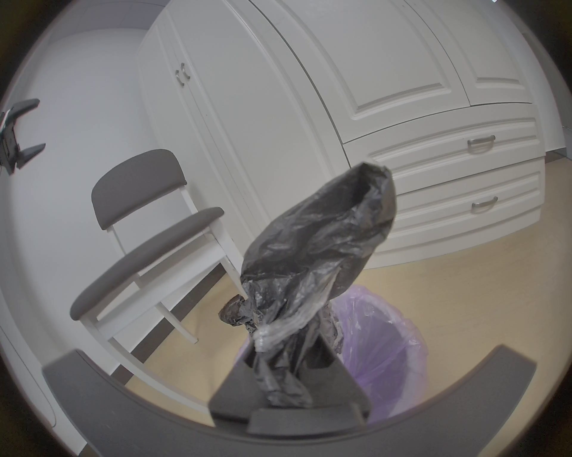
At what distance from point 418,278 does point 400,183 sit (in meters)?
0.304

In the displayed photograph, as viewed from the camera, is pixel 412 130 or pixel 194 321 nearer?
pixel 412 130

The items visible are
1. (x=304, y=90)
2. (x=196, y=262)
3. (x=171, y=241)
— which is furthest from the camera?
(x=304, y=90)

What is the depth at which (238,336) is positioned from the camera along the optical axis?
50.8 centimetres

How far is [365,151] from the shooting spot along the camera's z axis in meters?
0.354

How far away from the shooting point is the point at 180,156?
2.036ft

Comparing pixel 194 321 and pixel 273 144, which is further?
pixel 194 321

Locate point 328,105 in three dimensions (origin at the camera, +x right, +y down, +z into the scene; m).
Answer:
(0.112, -0.324, 0.333)

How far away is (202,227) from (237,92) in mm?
466

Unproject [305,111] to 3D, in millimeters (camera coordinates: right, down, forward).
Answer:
(54, -323, 360)

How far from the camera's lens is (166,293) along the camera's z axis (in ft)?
0.715

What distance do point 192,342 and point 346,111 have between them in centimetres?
101.2

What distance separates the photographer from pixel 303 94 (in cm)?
33.8

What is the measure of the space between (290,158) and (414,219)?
422 mm

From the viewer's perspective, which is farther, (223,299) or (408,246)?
(223,299)

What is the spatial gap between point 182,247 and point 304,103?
0.456 m

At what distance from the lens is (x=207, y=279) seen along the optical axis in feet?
3.137

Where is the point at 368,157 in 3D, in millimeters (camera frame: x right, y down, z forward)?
(221, -188, 358)

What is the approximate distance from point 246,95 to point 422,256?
0.790 meters

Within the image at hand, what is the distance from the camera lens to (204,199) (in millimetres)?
691

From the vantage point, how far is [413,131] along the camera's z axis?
275 millimetres

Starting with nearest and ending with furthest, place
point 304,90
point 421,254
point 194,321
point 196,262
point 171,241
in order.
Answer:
point 171,241 < point 196,262 < point 304,90 < point 421,254 < point 194,321

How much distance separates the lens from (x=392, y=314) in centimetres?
15.0
